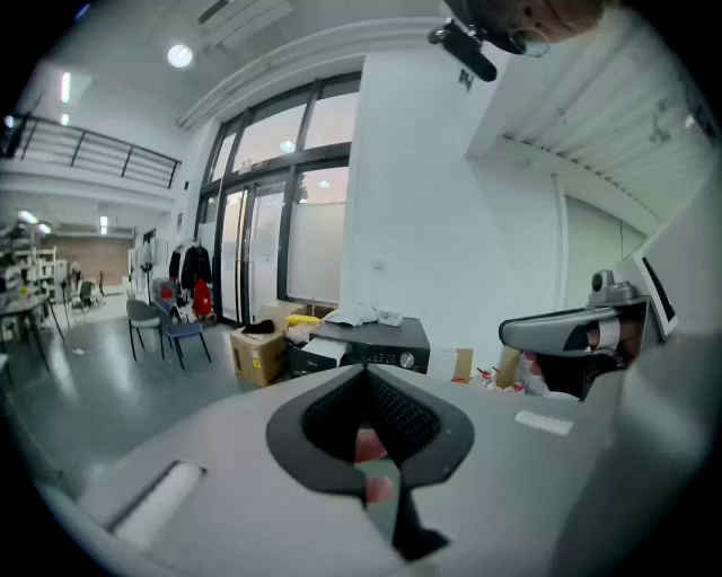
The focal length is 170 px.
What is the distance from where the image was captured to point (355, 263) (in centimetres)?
161.1

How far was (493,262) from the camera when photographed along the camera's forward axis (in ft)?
4.273

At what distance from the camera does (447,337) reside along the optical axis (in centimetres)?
145.3

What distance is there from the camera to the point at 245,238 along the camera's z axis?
2.281 meters

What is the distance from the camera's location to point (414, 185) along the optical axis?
1.416 metres

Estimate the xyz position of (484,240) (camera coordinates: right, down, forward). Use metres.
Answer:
(1.095, -0.391, 1.308)

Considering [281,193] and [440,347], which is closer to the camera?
[440,347]

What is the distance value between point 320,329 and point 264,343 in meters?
0.838

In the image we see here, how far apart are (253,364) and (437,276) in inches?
72.80

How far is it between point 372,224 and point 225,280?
8.856 ft

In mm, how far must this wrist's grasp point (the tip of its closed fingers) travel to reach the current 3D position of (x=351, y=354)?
705

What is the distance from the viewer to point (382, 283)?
1.562 m

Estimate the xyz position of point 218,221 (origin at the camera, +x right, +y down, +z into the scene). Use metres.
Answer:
(-2.548, -1.119, 2.400)

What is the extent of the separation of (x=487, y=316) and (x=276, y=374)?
6.855 ft

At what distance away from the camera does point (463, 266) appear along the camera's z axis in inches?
54.15

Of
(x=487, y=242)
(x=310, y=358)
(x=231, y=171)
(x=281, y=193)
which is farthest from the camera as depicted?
(x=231, y=171)

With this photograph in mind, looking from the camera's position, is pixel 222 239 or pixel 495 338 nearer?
pixel 495 338

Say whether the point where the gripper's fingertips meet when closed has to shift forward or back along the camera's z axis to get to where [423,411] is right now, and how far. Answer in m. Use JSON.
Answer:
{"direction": "back", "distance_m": 0.049}

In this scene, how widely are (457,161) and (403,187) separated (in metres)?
0.609

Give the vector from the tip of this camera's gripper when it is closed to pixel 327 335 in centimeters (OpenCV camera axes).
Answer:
(-17.4, 19.6, 69.5)

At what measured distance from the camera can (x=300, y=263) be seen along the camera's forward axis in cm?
211.0

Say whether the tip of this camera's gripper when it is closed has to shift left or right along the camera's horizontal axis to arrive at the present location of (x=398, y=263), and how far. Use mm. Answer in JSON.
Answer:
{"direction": "right", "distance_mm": 325}

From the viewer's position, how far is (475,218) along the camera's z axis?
1.312 metres

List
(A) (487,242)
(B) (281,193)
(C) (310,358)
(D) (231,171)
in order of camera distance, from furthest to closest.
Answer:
1. (D) (231,171)
2. (B) (281,193)
3. (A) (487,242)
4. (C) (310,358)

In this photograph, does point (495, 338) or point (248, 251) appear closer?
point (495, 338)

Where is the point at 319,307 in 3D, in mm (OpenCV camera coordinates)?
(-526, 287, 2089)

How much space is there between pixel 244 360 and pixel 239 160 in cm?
332.0
